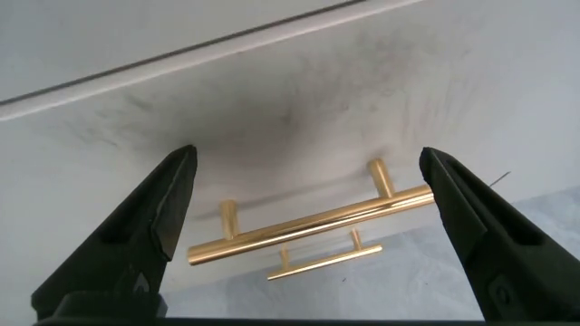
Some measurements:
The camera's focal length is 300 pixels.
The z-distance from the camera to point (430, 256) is fifty-six centimetres.
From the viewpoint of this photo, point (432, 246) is fifty-seven centimetres away.
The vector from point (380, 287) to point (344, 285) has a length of seven centimetres.
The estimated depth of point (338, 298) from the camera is fifty-six centimetres.
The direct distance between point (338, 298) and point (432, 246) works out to twenty-one centimetres.
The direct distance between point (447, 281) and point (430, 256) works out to five centimetres.
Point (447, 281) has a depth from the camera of fifty-four centimetres.
